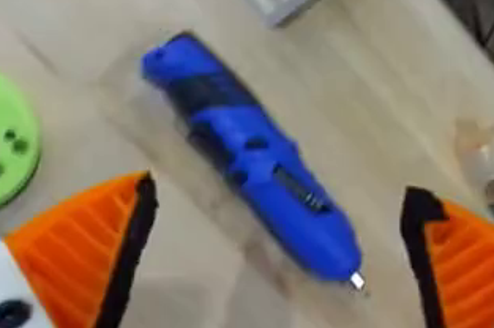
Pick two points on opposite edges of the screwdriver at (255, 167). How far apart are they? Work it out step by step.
True size: about 5.0 cm
Edges: (234, 186), (290, 138)
Size in the image = sqrt((290 - 234)^2 + (186 - 138)^2) = 74 px
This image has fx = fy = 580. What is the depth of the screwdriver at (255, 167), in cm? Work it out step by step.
Depth = focal length * true size / size in the image = 580 * 5.0 / 74 = 39.2 cm
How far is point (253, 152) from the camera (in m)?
0.375
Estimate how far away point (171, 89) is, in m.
0.374
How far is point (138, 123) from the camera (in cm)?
38.2
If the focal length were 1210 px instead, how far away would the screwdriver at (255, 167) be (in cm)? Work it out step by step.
Depth = focal length * true size / size in the image = 1210 * 5.0 / 74 = 81.8 cm
